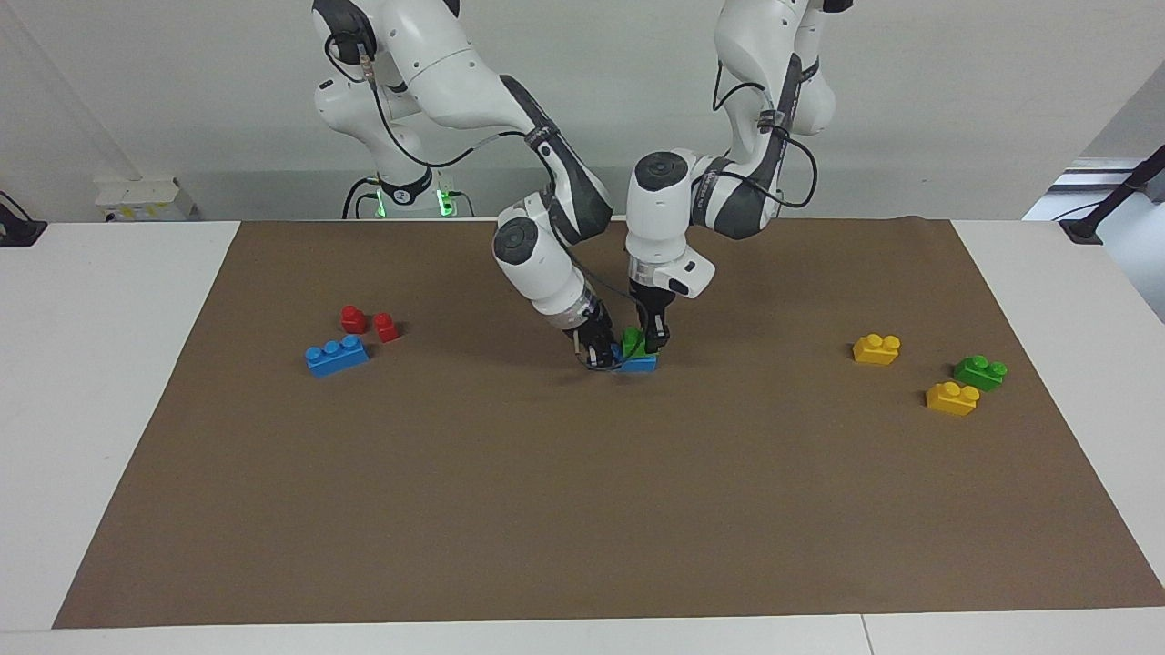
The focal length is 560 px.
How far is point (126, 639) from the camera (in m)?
0.757
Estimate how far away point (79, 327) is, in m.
1.048
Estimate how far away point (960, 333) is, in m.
1.083
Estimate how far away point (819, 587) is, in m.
0.807
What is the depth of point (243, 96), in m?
1.644
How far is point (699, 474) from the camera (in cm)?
90.8
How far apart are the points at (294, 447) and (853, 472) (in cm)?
91.8
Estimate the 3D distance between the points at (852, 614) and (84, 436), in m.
1.231
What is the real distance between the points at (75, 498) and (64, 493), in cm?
2.4
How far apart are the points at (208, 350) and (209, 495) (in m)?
0.286
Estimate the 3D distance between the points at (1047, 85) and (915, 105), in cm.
40.2
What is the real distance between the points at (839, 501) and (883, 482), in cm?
8.6
